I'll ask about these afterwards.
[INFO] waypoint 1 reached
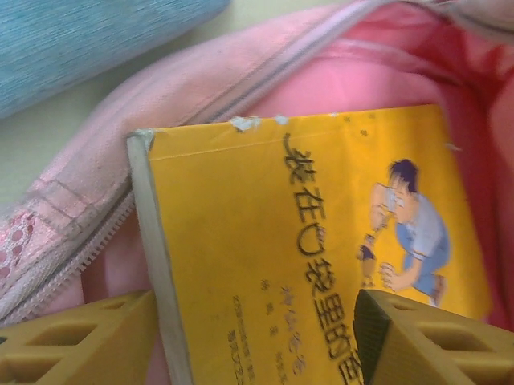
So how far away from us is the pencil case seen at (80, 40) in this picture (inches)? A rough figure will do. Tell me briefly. Estimated at 3 inches.
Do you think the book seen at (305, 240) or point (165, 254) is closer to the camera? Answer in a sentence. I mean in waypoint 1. The nearer one is point (165, 254).
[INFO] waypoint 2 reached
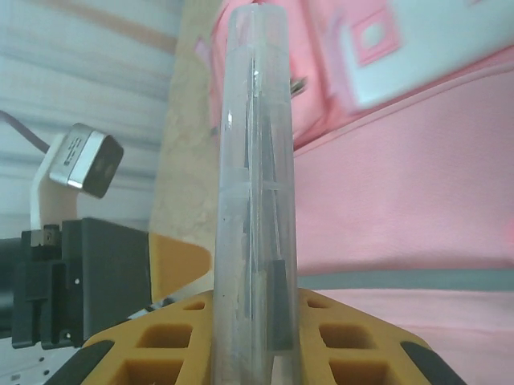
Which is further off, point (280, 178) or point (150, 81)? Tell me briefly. Point (150, 81), I'd say.
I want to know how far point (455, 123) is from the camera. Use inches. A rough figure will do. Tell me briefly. 6 inches.
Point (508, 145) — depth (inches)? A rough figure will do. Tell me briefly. 5 inches, roughly.
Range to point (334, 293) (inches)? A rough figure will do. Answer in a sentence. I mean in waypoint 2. I'd estimate 7 inches.
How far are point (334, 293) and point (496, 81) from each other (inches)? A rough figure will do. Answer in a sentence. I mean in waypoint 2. The distance is about 5 inches.
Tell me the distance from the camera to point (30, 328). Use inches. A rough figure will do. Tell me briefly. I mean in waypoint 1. 3 inches or so.
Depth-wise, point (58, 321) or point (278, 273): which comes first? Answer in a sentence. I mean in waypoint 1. Point (58, 321) is closer.
